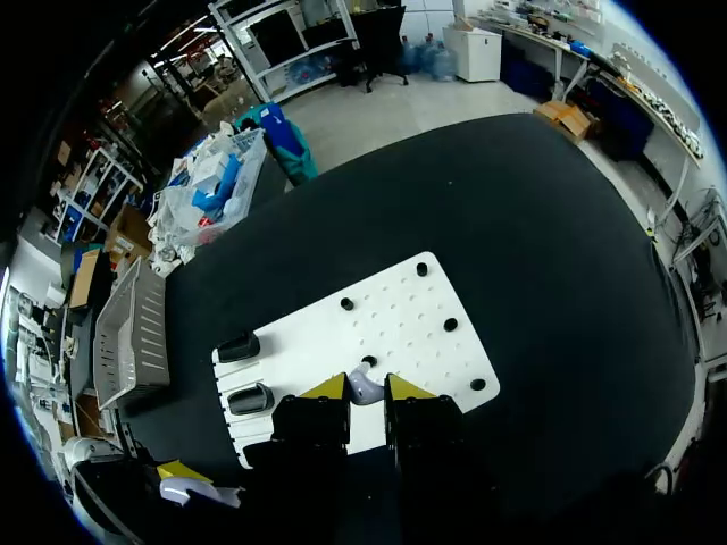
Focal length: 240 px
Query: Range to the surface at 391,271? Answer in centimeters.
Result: around 24.1 centimetres
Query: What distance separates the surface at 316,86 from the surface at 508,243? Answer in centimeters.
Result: around 321.3 centimetres
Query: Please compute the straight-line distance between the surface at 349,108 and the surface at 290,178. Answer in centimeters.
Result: around 123.9 centimetres
